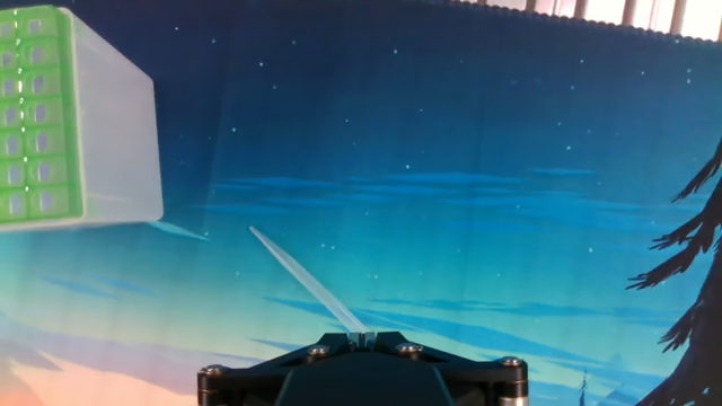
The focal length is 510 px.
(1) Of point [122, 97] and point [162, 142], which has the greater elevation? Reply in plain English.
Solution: The one that's higher is point [122, 97].
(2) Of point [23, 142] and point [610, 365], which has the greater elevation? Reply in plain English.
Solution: Of point [23, 142] and point [610, 365], point [23, 142] is higher.
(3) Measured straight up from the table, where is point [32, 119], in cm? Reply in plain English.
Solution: Point [32, 119] is 13.3 centimetres above the table.
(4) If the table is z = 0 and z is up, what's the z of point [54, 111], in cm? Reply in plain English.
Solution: Measured up from the table, point [54, 111] is at 13.1 centimetres.
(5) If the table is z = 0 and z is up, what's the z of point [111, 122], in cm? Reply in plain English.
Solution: Measured up from the table, point [111, 122] is at 8.3 centimetres.
